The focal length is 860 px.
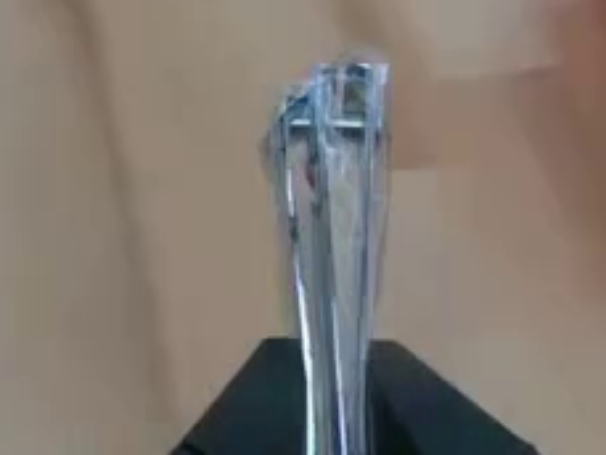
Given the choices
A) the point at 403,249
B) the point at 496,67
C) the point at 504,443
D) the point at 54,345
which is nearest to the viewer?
the point at 504,443

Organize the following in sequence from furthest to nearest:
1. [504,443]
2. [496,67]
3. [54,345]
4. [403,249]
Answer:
[496,67]
[403,249]
[54,345]
[504,443]

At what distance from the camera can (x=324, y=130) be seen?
0.123 m

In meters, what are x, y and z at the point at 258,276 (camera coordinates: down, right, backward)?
(0.012, -0.011, -0.214)

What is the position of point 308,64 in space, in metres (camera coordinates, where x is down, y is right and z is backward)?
(-0.046, 0.001, -0.245)

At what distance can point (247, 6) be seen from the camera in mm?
251

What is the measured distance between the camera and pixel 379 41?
254 mm

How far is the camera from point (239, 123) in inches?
9.15

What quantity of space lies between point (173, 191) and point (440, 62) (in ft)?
0.296

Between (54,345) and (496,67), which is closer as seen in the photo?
(54,345)

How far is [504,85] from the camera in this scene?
10.00 inches

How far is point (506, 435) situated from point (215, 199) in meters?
0.150

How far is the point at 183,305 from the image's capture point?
207 mm

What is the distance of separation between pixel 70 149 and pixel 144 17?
0.048 m

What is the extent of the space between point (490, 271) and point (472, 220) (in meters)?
0.015

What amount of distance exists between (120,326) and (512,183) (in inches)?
4.45

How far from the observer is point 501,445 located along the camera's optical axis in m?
0.076

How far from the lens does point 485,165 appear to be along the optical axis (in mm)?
240

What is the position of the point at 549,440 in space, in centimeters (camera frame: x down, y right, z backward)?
(5.1, 5.9, -20.8)

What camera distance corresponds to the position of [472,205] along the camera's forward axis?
23.4cm

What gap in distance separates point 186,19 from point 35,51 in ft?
0.143
